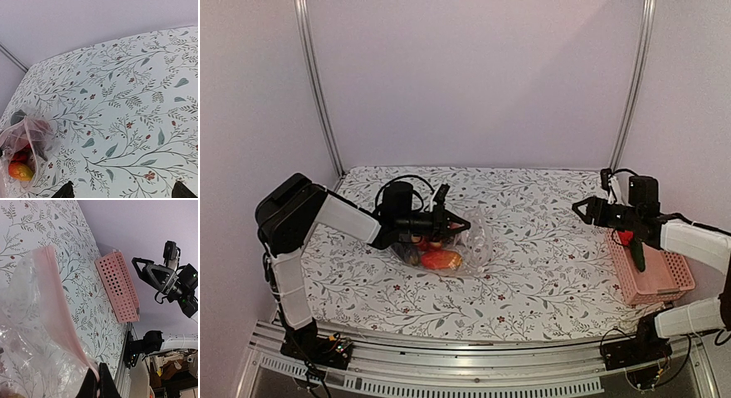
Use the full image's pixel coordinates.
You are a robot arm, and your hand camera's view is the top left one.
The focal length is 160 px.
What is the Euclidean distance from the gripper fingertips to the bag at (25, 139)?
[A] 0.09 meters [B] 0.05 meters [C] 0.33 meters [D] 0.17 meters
[C] 0.33 meters
